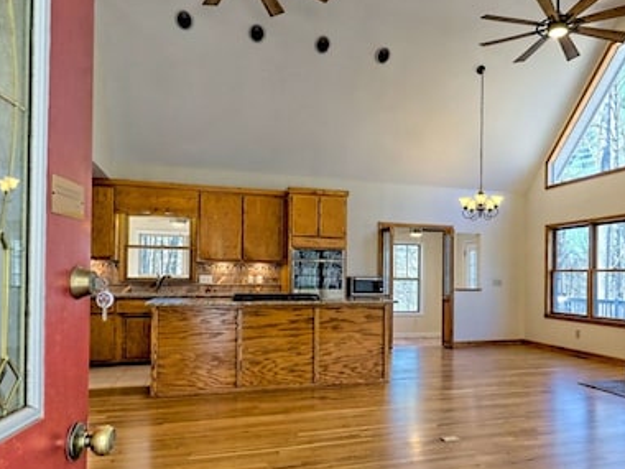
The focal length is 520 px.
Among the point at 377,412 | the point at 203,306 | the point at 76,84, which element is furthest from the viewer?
the point at 203,306

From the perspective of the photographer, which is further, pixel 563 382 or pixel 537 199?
pixel 537 199

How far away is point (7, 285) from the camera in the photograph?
34.8 inches

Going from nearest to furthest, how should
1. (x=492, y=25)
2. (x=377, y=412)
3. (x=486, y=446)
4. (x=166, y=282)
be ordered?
(x=486, y=446) → (x=377, y=412) → (x=492, y=25) → (x=166, y=282)

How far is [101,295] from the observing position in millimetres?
1150

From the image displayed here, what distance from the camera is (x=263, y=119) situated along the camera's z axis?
7816 millimetres

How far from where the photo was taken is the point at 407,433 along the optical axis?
4.02 m

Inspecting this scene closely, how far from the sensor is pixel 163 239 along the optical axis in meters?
8.01

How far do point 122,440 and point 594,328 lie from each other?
6592 millimetres

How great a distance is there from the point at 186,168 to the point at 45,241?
7.69 meters

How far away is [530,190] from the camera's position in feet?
30.6

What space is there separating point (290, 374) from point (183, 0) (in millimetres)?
4373

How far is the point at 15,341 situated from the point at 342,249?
735 centimetres

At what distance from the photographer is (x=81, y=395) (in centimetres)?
112

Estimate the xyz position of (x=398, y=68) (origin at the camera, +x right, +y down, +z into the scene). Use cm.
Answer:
(121, -227, 723)

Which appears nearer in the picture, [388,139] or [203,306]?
[203,306]

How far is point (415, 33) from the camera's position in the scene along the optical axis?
6.81 m

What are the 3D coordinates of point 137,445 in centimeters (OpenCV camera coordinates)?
(-125, 154, 400)

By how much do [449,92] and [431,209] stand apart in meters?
2.24

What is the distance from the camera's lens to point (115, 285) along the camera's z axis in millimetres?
7870

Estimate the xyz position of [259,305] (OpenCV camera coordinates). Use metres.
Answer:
(-0.54, 0.77, 5.75)

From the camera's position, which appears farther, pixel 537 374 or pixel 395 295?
pixel 395 295

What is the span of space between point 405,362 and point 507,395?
7.58ft
